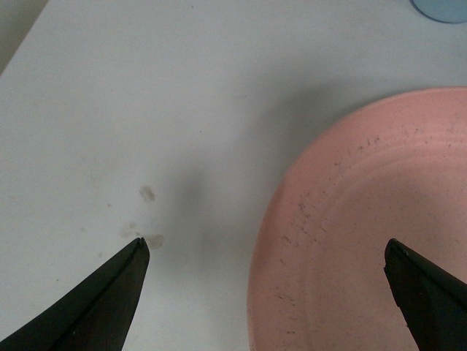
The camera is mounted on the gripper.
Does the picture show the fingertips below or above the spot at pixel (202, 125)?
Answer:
below
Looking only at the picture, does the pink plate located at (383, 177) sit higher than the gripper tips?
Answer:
yes
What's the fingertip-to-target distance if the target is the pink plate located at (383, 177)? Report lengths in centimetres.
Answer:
10.5
